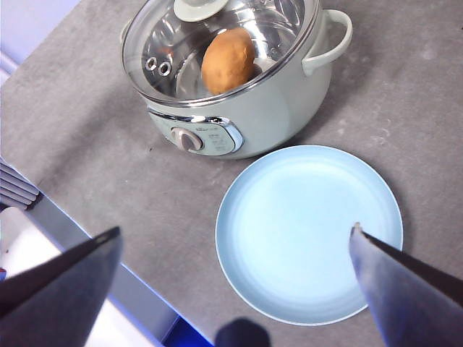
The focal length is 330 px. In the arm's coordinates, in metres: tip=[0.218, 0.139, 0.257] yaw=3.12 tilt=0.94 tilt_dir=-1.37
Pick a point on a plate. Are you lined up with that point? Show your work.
Plate: at (290, 210)
Spot straight below the gripper: (300, 316)
Offset right in the image ≈ 0.000 m
Offset up in the image ≈ 0.114 m
Image right, in the arm's axes = (cos(yaw), sin(yaw)) = (cos(3.12), sin(3.12)) = (-1.000, 0.022)
Image up, in the arm's axes = (-sin(yaw), cos(yaw)) = (-0.022, -1.000)
Move = offset right × image right + offset up × image up = 0.000 × (-1.000, 0.022) + 0.114 × (-0.022, -1.000) = (-0.003, -0.114) m
Target = tip + move = (0.218, 0.139) + (-0.003, -0.114) = (0.215, 0.025) m
Distance to move = √((-0.003)² + (-0.114)²) = 0.114 m
Lined up (within 0.02 m)? 0.114 ≥ 0.02, so no
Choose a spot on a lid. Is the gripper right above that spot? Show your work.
Lid: at (164, 47)
Spot straight below the gripper: (300, 316)
Offset right in the image ≈ -0.140 m
Offset up in the image ≈ 0.320 m
Image right, in the arm's axes = (cos(yaw), sin(yaw)) = (cos(3.12), sin(3.12)) = (-1.000, 0.022)
Image up, in the arm's axes = (-sin(yaw), cos(yaw)) = (-0.022, -1.000)
Move = offset right × image right + offset up × image up = -0.140 × (-1.000, 0.022) + 0.320 × (-0.022, -1.000) = (0.133, -0.323) m
Target = tip + move = (0.218, 0.139) + (0.133, -0.323) = (0.351, -0.184) m
Distance to move = √(0.133² + (-0.323)²) = 0.349 m
Lined up (within 0.02 m)? 0.349 ≥ 0.02, so no
